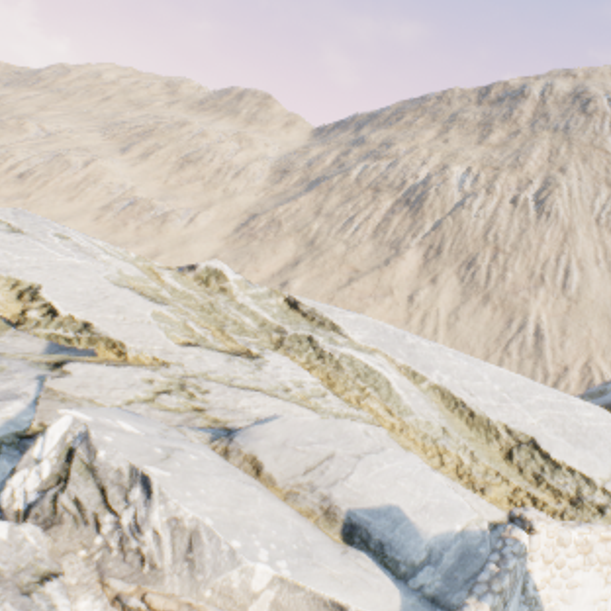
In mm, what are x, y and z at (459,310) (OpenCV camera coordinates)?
(12906, 302, 51407)

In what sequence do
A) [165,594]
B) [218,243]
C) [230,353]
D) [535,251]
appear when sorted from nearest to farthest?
[165,594], [230,353], [535,251], [218,243]

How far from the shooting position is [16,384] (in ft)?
40.6

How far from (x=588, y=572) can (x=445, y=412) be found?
18.6ft

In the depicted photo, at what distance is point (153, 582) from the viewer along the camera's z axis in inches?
317

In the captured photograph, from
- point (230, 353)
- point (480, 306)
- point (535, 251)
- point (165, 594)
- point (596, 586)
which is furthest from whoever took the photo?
point (535, 251)

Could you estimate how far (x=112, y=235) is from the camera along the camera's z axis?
6534 cm

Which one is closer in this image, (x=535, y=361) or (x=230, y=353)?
(x=230, y=353)

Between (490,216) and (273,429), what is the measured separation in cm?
5383

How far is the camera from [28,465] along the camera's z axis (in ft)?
28.3

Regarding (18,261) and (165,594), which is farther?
(18,261)

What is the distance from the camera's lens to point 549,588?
38.2ft

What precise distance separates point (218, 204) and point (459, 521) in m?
67.0

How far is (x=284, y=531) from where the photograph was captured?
9251 millimetres

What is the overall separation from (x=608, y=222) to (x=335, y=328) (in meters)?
49.7

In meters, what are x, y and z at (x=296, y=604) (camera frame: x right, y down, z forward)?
(0.02, 3.41, 8.34)

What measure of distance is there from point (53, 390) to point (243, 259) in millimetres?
49411

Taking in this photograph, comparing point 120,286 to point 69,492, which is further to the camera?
point 120,286

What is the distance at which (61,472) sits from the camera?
8.52 meters

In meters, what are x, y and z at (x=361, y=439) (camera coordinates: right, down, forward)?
(1.11, 2.31, 11.90)

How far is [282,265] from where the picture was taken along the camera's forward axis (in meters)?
60.7

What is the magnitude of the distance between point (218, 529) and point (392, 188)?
64413 millimetres

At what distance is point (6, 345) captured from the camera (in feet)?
45.2
